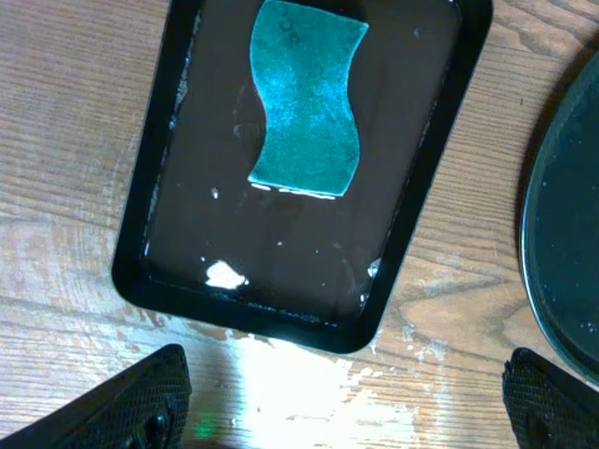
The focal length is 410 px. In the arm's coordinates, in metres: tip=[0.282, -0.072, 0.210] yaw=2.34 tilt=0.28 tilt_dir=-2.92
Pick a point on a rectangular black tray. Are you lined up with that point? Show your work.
Rectangular black tray: at (315, 250)
Where the gripper would land: (304, 207)
Offset right in the image ≈ 0.008 m
Offset up in the image ≈ -0.033 m
Image right, in the arm's axes = (cos(yaw), sin(yaw)) = (cos(2.34), sin(2.34)) = (-0.696, 0.718)
Image up, in the arm's axes = (-sin(yaw), cos(yaw)) = (-0.718, -0.696)
Move = offset right * image right + offset up * image up = 0.008 * (-0.696, 0.718) + (-0.033) * (-0.718, -0.696) = (0.018, 0.029) m
New position = tip + move = (0.282, -0.072) + (0.018, 0.029) = (0.300, -0.043) m
Distance to move = sqrt(0.018^2 + 0.029^2) = 0.034 m
Lined up (within 0.02 m)? 0.034 >= 0.02, so no
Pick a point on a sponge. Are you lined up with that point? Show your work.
Sponge: at (307, 39)
Where the gripper would land: (304, 207)
Offset right in the image ≈ 0.003 m
Offset up in the image ≈ 0.117 m
Image right, in the arm's axes = (cos(yaw), sin(yaw)) = (cos(2.34), sin(2.34)) = (-0.696, 0.718)
Image up, in the arm's axes = (-sin(yaw), cos(yaw)) = (-0.718, -0.696)
Move = offset right * image right + offset up * image up = 0.003 * (-0.696, 0.718) + 0.117 * (-0.718, -0.696) = (-0.086, -0.079) m
New position = tip + move = (0.282, -0.072) + (-0.086, -0.079) = (0.196, -0.151) m
Distance to move = sqrt((-0.086)^2 + (-0.079)^2) = 0.117 m
Lined up (within 0.02 m)? 0.117 >= 0.02, so no
